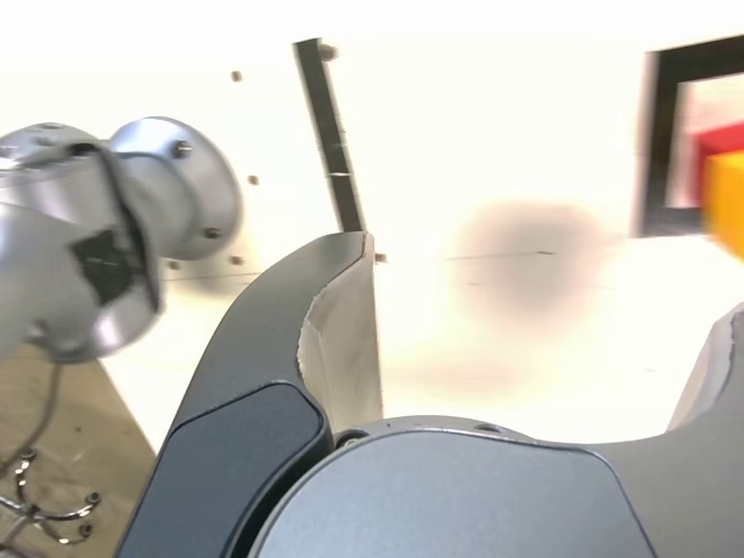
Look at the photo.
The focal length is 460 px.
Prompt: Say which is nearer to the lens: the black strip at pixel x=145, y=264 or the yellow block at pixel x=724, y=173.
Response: The yellow block.

